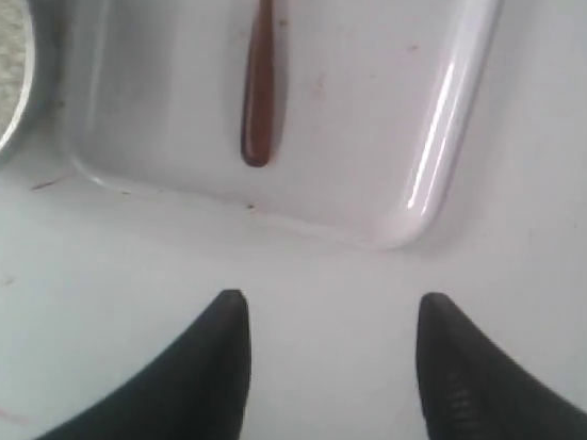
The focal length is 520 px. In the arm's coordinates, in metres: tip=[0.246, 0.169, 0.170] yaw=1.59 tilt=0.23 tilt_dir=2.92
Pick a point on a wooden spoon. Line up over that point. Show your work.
Wooden spoon: at (258, 106)
Going straight down, the gripper lands at: (311, 226)
Gap right in the picture ≈ -0.029 m
Gap up in the picture ≈ 0.065 m
Picture right, in the arm's axes = (cos(yaw), sin(yaw)) = (cos(1.59), sin(1.59)) = (-0.019, 1.000)
Picture up, in the arm's axes = (-sin(yaw), cos(yaw)) = (-1.000, -0.019)
Move = gap right × picture right + gap up × picture up = -0.029 × (-0.019, 1.000) + 0.065 × (-1.000, -0.019) = (-0.064, -0.030) m
Goal = tip + move = (0.246, 0.169) + (-0.064, -0.030) = (0.182, 0.139) m
Distance to move = √((-0.064)² + (-0.030)²) = 0.071 m
Lined up before moving (within 0.02 m)? 0.071 ≥ 0.02, so no
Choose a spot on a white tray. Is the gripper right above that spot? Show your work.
White tray: at (379, 61)
Going straight down, the gripper lands at: (311, 226)
Gap right in the picture ≈ 0.036 m
Gap up in the picture ≈ 0.091 m
Picture right, in the arm's axes = (cos(yaw), sin(yaw)) = (cos(1.59), sin(1.59)) = (-0.019, 1.000)
Picture up, in the arm's axes = (-sin(yaw), cos(yaw)) = (-1.000, -0.019)
Move = gap right × picture right + gap up × picture up = 0.036 × (-0.019, 1.000) + 0.091 × (-1.000, -0.019) = (-0.092, 0.034) m
Goal = tip + move = (0.246, 0.169) + (-0.092, 0.034) = (0.154, 0.203) m
Distance to move = √((-0.092)² + 0.034²) = 0.098 m
Lined up (within 0.02 m)? 0.098 ≥ 0.02, so no
